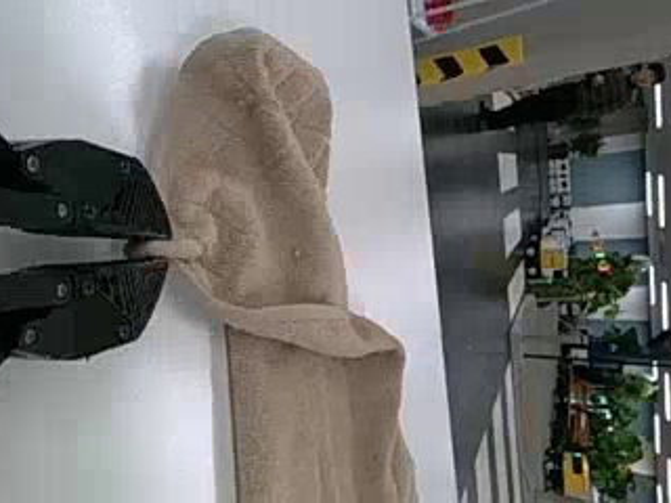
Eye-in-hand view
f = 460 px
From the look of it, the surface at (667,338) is 568 centimetres from the camera.
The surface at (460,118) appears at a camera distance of 444 centimetres.
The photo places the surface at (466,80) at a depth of 213 centimetres.
